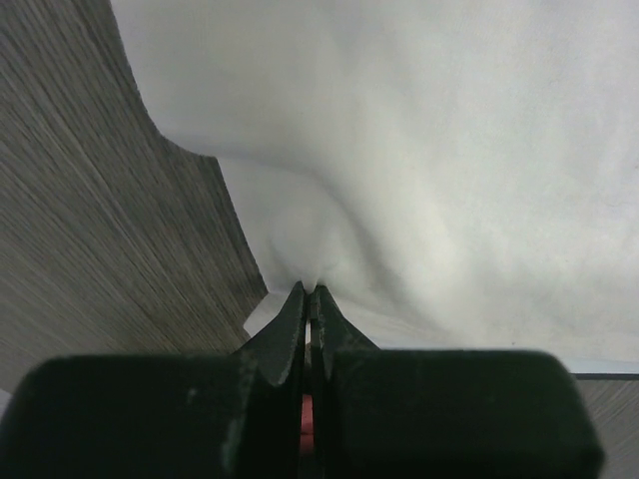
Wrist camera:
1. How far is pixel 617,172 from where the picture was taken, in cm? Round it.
It's roughly 11 cm from the lens.
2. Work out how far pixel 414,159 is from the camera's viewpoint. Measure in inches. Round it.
Pixel 414,159 sits about 4 in away.
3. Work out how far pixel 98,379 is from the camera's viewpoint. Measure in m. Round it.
Approximately 0.03 m.
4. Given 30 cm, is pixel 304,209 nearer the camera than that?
yes
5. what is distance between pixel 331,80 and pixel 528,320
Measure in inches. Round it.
Roughly 5 in in a straight line.
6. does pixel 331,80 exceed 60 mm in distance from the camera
yes
